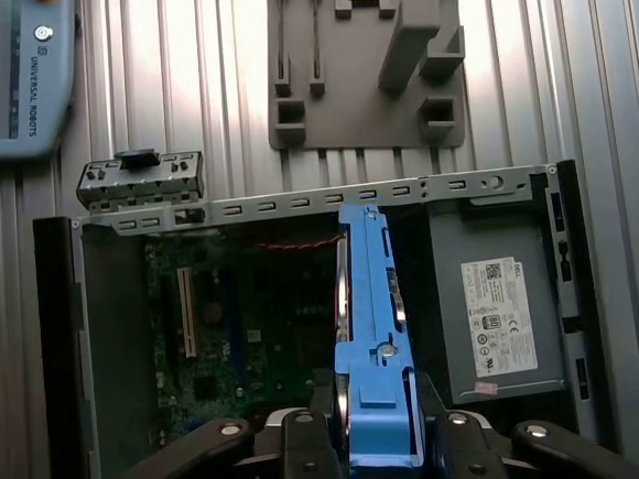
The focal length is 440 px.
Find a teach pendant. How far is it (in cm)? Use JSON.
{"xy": [26, 50], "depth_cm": 42.7}
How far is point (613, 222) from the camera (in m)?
0.466
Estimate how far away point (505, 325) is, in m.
0.298
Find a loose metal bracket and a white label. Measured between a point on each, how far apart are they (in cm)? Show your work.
Loose metal bracket: pixel (137, 183), depth: about 32.1 cm
White label: pixel (500, 313), depth: about 29.8 cm
Difference across the image: about 27.6 cm
Depth difference = 32.1 - 29.8 = 2.3 cm
Distance = sqrt(difference across the image^2 + depth difference^2) = sqrt(27.6^2 + 2.3^2) = 27.7 cm
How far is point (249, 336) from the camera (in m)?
0.430
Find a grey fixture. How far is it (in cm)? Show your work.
Location: (364, 50)
Edge pixels: (267, 50), (465, 48)
Size in pixels = sqrt((465 - 267)^2 + (50 - 48)^2) = 198 px
Physical size: about 20.3 cm
Distance from the camera = focal length * physical size / size in pixels = 440 * 20.3 / 198 = 45.1 cm
